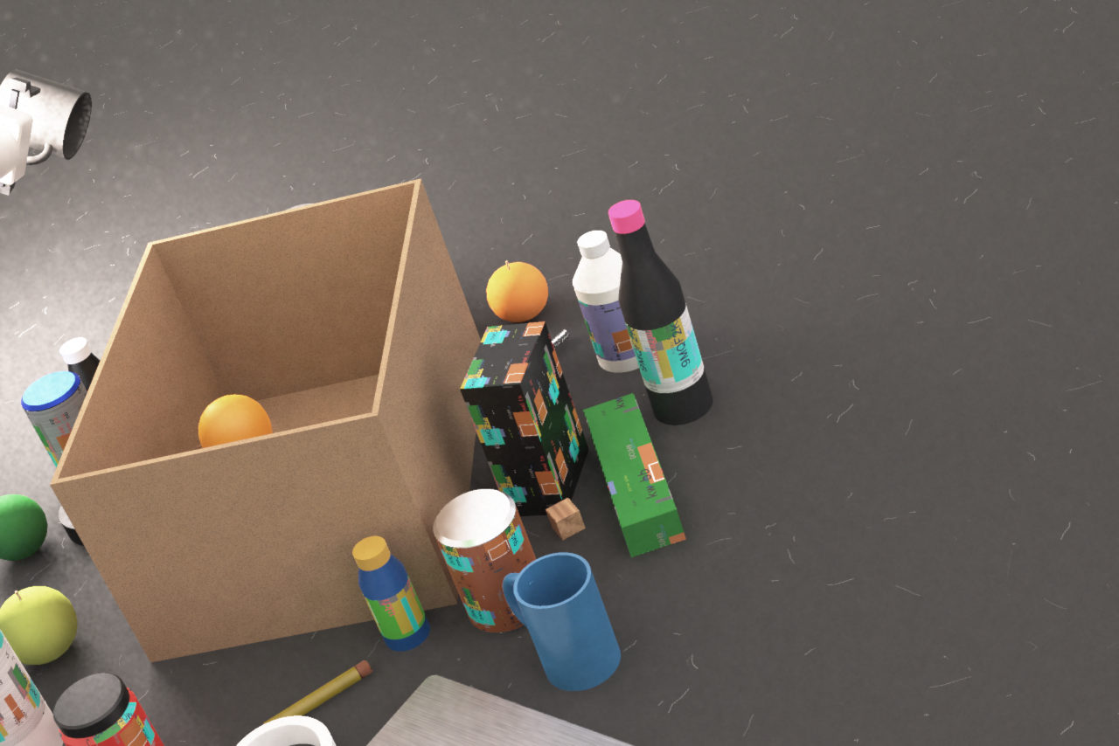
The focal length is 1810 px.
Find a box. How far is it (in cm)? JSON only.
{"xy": [634, 476], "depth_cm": 165.0}
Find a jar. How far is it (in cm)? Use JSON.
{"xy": [102, 714], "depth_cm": 149.1}
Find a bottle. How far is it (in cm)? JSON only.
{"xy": [390, 595], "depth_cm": 156.5}
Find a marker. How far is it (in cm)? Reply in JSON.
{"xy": [326, 692], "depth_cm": 157.0}
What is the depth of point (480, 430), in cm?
165.2
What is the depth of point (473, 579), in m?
1.54
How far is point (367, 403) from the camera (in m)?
1.93
